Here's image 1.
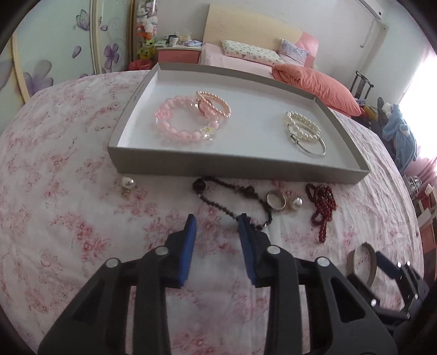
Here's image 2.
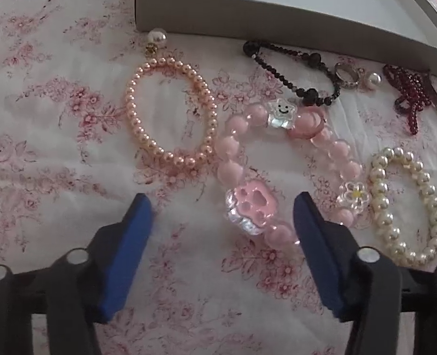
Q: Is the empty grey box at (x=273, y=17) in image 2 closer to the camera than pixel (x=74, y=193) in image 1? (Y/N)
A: N.
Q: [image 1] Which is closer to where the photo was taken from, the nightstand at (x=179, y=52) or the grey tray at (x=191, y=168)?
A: grey tray
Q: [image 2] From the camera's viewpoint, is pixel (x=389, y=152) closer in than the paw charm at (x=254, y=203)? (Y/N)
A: N.
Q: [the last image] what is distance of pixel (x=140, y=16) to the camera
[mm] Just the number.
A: 159
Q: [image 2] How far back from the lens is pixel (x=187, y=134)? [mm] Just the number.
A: 146
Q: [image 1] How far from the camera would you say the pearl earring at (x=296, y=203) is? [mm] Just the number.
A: 147
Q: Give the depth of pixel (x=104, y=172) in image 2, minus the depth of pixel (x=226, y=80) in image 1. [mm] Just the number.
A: -127
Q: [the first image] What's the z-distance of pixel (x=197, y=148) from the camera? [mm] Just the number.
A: 168
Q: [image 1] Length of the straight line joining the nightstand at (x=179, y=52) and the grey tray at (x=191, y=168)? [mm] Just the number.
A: 1790
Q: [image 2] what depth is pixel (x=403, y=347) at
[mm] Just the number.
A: 115
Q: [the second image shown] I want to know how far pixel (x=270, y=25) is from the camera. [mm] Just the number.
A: 171
